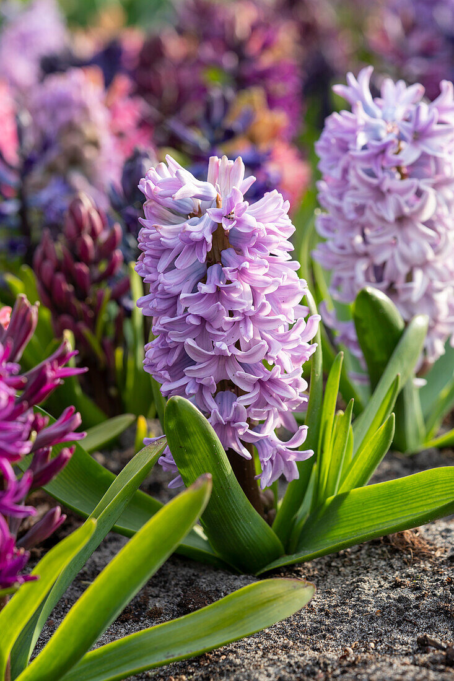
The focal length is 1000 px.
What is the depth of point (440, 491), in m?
0.416
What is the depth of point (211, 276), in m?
0.390
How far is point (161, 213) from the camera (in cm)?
39.6
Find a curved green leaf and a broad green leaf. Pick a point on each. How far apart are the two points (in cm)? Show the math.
Curved green leaf: at (100, 533), depth ≈ 40.3 cm
Broad green leaf: at (309, 443), depth ≈ 44.7 cm
Offset across the image ≈ 9.4 cm
Depth offset = 44.7 − 40.3 = 4.4 cm
Straight-line distance = √(offset across the image² + depth offset²) = √(9.4² + 4.4²) = 10.4 cm
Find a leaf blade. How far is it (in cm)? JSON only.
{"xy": [227, 494], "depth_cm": 41.0}
